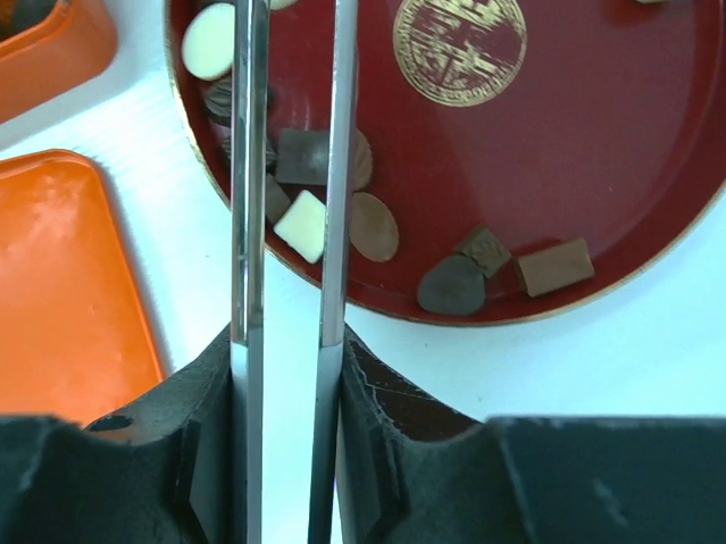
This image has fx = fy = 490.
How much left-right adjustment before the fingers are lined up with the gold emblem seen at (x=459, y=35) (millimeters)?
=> 90 millimeters right
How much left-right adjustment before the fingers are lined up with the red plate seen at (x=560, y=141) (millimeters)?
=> 147 millimeters right
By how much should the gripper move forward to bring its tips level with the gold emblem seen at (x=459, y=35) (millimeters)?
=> approximately 179 millimeters
